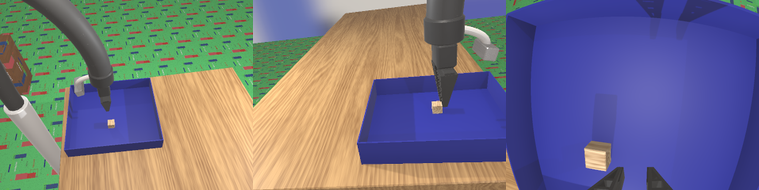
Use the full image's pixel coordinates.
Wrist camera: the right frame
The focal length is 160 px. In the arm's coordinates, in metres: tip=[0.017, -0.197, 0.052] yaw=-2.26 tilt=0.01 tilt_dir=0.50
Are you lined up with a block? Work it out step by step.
Block: pixel (598, 155)
Where the gripper would land: (640, 147)
Error right in the picture ≈ -0.038 m
Error up in the picture ≈ 0.001 m
Picture right, in the arm's axes = (cos(yaw), sin(yaw)) = (cos(-2.26), sin(-2.26)) = (-0.636, -0.772)
Picture up, in the arm's axes = (-sin(yaw), cos(yaw)) = (0.772, -0.636)
Move = error right * picture right + error up * picture up = -0.038 * (-0.636, -0.772) + 0.001 * (0.772, -0.636) = (0.025, 0.029) m
Goal = tip + move = (0.017, -0.197) + (0.025, 0.029) = (0.042, -0.168) m
Distance to move = sqrt(0.025^2 + 0.029^2) = 0.038 m
Lined up (within 0.02 m)? 0.038 >= 0.02, so no
